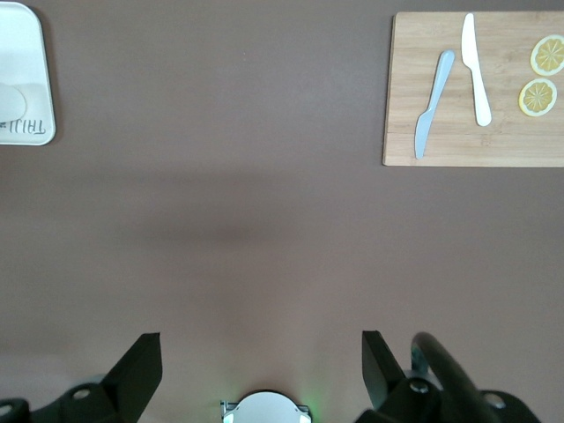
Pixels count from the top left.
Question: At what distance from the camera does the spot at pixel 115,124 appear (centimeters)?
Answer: 58.6 cm.

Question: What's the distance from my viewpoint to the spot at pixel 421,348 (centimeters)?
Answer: 12.4 cm.

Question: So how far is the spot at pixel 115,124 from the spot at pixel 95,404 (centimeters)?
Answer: 58.1 cm.

